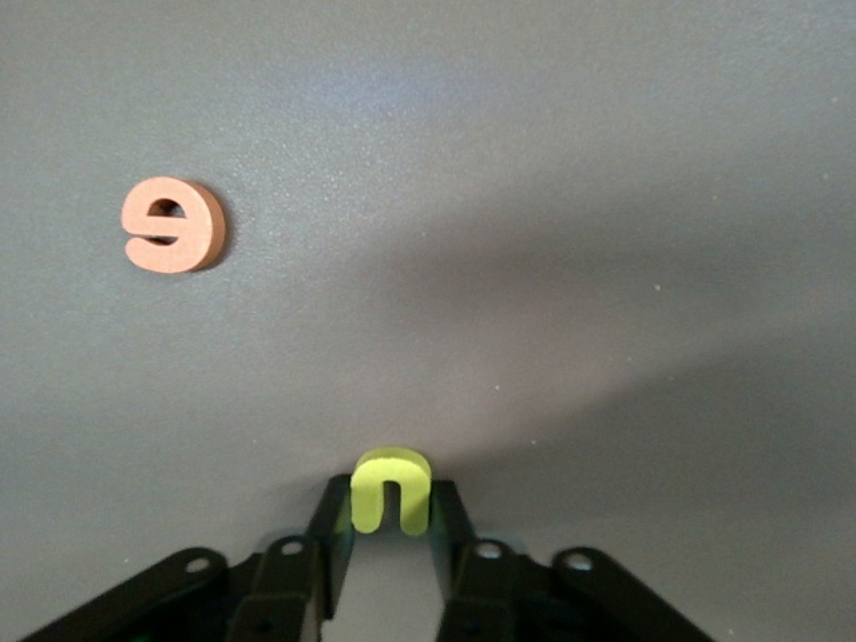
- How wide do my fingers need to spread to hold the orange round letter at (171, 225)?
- 27 millimeters
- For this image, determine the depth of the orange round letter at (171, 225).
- 138 millimeters
